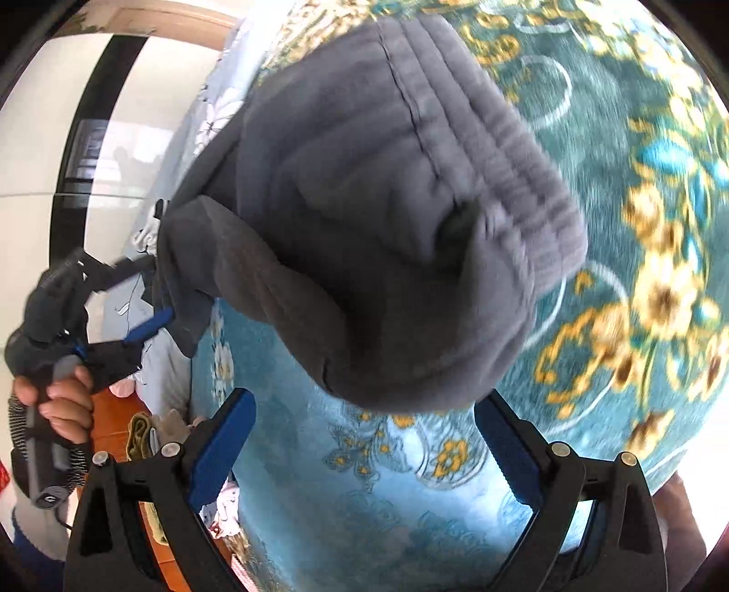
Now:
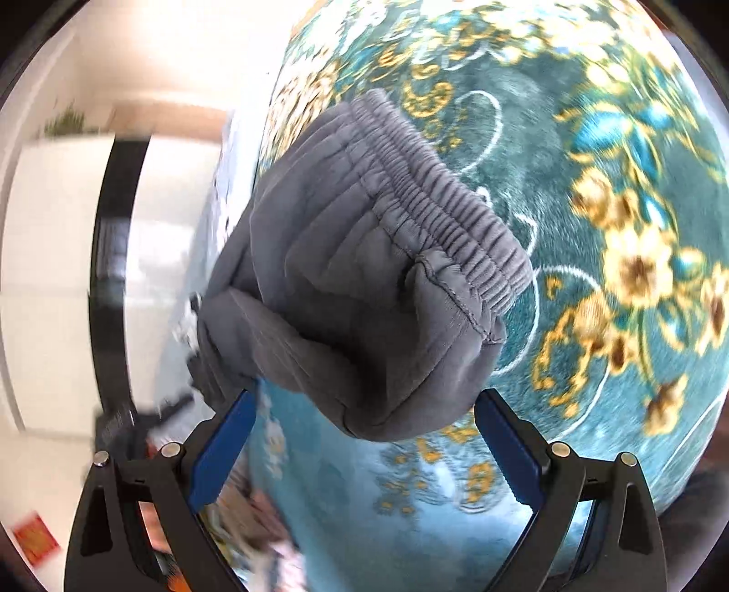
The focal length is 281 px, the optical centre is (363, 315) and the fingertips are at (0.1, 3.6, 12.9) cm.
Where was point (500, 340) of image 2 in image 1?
[532, 324]
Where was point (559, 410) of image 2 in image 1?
[554, 407]
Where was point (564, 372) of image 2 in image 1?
[569, 371]
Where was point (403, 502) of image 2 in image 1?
[360, 462]
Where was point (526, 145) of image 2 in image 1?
[592, 133]
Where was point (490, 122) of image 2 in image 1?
[558, 94]
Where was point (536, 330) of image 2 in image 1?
[553, 320]
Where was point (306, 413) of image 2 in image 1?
[263, 344]
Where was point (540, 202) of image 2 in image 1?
[591, 194]
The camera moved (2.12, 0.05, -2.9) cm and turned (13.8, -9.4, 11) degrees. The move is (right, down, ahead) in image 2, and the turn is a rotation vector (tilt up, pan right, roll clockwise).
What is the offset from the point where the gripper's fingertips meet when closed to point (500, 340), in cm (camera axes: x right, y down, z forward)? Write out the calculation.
In image 1: (532, 324)
Lens distortion: too large to triangulate
Depth by eye: about 11.2 cm
Right of the camera: about 5.9 cm
Down from the camera: about 1.1 cm
From the fingertips = (right, down, depth) - fingertips = (5.9, 1.1, 11.2) - (0.1, 3.6, 12.9) = (5.8, -2.5, -1.7) cm
Between the fingers? no
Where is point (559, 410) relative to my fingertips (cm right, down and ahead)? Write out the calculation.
In image 1: (554, 407)
Lens distortion: too large to triangulate
Depth by eye: about 11.0 cm
Right of the camera: about 9.9 cm
Down from the camera: about 4.8 cm
From the fingertips = (right, down, depth) - fingertips = (9.9, 4.8, 11.0) - (0.1, 3.6, 12.9) = (9.8, 1.2, -1.9) cm
Between the fingers? no
